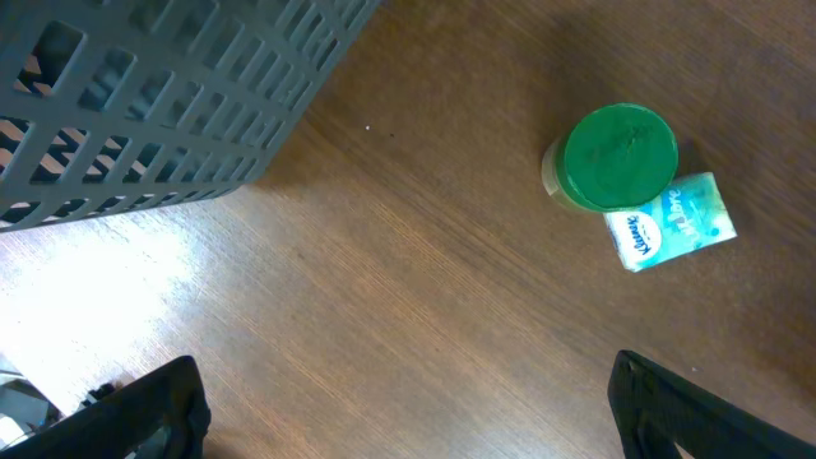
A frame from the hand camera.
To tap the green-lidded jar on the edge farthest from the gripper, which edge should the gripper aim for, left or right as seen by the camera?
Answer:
right
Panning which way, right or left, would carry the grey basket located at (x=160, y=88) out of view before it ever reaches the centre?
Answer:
right
